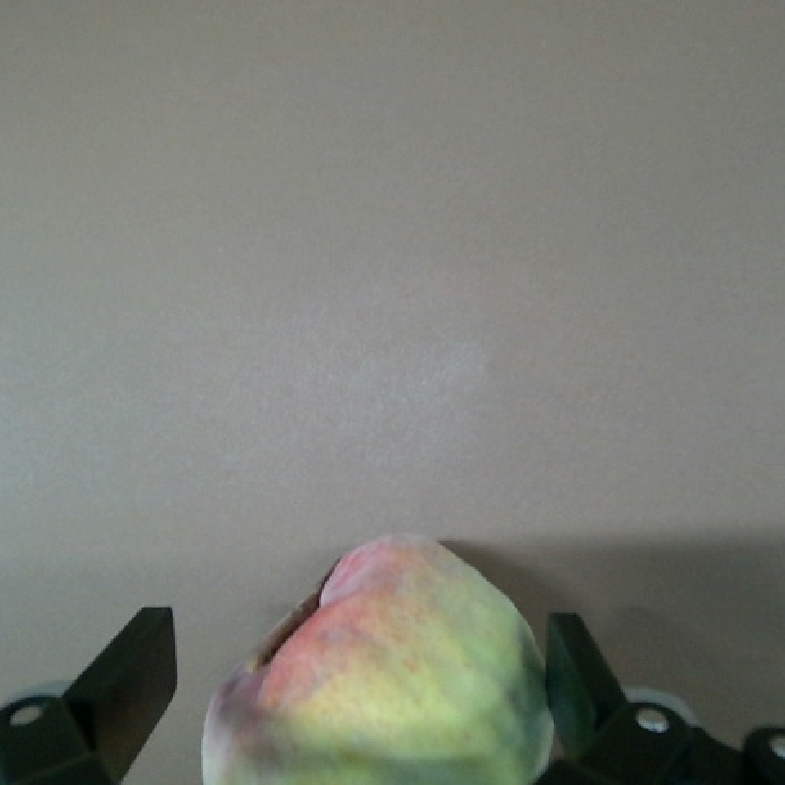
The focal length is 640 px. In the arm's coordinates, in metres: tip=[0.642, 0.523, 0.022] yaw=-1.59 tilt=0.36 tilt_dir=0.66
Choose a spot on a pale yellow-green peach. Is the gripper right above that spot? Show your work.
Pale yellow-green peach: at (390, 671)
Where the gripper would land: (366, 625)
Error right in the picture ≈ 0.017 m
Error up in the picture ≈ 0.000 m
Picture right, in the arm's axes = (cos(yaw), sin(yaw)) = (cos(-1.59), sin(-1.59)) = (-0.019, -1.000)
Picture up, in the arm's axes = (-sin(yaw), cos(yaw)) = (1.000, -0.019)
Move = error right · picture right + error up · picture up = 0.017 · (-0.019, -1.000) + 0.000 · (1.000, -0.019) = (0.000, -0.017) m
Goal = tip + move = (0.642, 0.523) + (0.000, -0.017) = (0.642, 0.506) m
Distance to move = √(0.000² + (-0.017)²) = 0.017 m
Lined up (within 0.02 m)? 0.017 < 0.02, so yes
